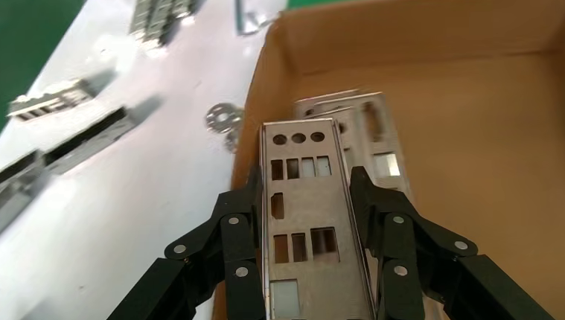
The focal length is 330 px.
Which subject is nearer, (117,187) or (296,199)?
(296,199)

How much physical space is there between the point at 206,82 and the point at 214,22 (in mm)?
130

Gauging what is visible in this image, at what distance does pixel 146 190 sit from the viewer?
1.299 feet

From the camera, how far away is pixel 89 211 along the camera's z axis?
1.308ft

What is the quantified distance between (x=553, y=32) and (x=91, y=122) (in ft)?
1.74

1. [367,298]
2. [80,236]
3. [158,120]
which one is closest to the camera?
[367,298]

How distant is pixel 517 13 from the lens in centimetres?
20.0

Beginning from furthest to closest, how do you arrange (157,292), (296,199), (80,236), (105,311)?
(80,236)
(105,311)
(296,199)
(157,292)

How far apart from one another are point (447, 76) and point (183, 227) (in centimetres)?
29.5

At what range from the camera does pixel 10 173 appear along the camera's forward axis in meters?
0.45

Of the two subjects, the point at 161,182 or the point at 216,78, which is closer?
the point at 161,182

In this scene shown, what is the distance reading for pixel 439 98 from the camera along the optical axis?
233 mm

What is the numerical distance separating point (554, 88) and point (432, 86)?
0.07 metres

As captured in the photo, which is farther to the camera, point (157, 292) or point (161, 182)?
point (161, 182)

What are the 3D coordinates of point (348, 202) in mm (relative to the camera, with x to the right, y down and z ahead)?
(32, 20, 156)

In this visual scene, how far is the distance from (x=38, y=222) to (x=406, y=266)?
472 millimetres

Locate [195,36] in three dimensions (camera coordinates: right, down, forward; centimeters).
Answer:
(-13.9, -19.8, 52.4)

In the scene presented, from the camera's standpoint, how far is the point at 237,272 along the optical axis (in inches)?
3.63

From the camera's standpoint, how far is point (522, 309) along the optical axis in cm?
7.8

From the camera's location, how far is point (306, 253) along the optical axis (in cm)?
14.2

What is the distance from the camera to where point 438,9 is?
204 mm

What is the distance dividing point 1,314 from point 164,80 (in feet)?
1.15

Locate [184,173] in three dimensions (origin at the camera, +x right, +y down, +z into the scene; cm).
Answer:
(-11.9, 1.7, 39.3)
